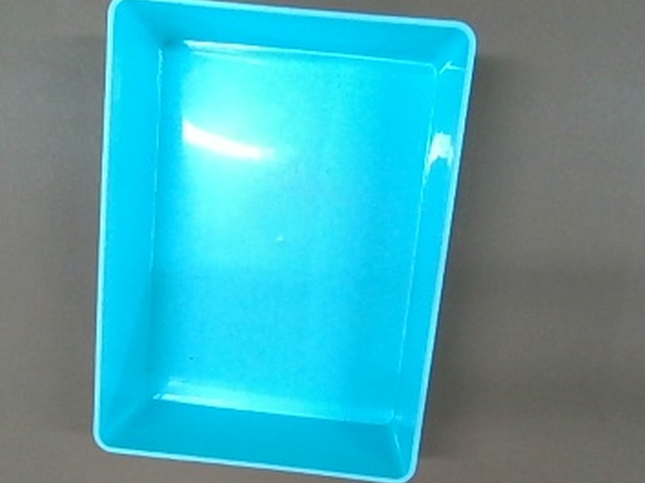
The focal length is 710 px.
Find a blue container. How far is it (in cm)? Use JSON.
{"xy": [286, 141], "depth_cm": 56.9}
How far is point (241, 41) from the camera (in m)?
0.540
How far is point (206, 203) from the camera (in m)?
0.583
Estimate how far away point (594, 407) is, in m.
0.609
